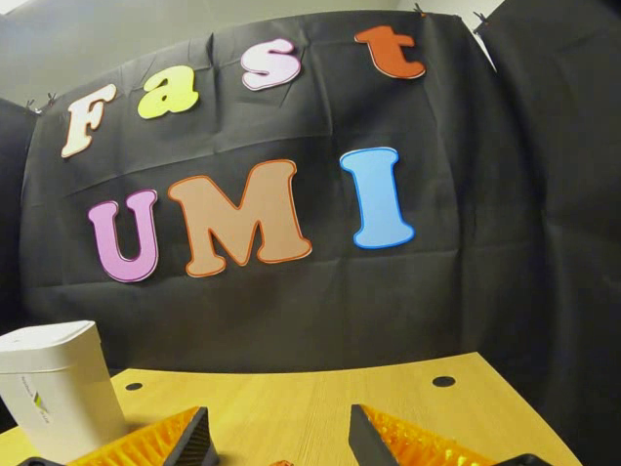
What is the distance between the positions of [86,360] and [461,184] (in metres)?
1.003

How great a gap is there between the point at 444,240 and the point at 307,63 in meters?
0.733

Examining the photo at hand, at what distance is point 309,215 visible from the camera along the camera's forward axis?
86.6cm

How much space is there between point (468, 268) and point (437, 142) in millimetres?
408

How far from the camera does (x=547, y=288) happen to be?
0.785 m

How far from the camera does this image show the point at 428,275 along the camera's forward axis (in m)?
0.828

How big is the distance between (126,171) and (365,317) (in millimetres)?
908

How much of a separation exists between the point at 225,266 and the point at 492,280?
764mm

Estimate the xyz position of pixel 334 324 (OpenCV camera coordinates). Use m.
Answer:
(0.069, 0.278, 0.840)

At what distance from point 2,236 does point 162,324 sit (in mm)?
809

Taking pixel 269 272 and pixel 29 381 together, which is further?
pixel 269 272

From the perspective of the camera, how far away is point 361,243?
2.790 ft

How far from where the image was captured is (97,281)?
35.07 inches

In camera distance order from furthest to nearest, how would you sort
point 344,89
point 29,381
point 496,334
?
point 344,89
point 496,334
point 29,381

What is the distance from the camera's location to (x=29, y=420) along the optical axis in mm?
295

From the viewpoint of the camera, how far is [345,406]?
23.45 inches

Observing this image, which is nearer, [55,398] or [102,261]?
[55,398]

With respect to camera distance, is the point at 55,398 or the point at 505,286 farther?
the point at 505,286

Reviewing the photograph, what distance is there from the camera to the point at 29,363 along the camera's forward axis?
311mm

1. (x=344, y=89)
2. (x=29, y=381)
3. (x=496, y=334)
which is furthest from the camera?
(x=344, y=89)

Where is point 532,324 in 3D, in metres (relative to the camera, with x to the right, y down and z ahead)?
(0.698, 0.268, 0.782)

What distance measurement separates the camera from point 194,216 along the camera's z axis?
2.896 ft

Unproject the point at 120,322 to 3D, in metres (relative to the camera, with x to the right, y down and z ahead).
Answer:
(-0.619, 0.309, 0.878)
